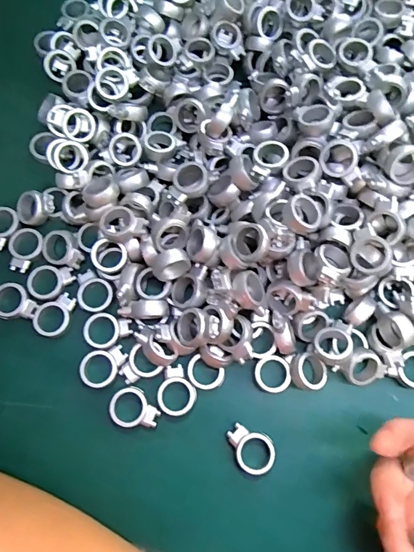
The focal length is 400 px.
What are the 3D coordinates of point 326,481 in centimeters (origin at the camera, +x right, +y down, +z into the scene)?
(8.2, 14.0, 28.0)

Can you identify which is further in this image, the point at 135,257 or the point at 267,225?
the point at 135,257

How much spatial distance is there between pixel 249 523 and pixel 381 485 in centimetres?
9.7

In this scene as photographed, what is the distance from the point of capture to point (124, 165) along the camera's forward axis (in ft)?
1.073

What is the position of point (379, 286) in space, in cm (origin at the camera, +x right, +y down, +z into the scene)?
(13.0, 0.8, 30.4)

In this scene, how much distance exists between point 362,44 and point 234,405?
29.7 cm

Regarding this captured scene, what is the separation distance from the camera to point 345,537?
0.269 m

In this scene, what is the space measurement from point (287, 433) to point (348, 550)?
0.079 metres

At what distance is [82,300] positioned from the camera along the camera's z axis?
0.989 ft

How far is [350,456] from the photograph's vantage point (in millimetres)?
284

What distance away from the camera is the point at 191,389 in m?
0.287

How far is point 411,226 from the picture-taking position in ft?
0.901

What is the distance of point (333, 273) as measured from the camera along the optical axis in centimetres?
27.1

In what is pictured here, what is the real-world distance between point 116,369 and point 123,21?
0.286m

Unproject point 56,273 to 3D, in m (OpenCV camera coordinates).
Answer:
(-0.114, -0.002, 0.305)

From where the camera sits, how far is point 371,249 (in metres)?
0.281

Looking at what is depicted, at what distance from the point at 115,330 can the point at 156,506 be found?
4.74 inches

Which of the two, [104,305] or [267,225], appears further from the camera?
[104,305]

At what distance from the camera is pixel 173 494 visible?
0.274 m
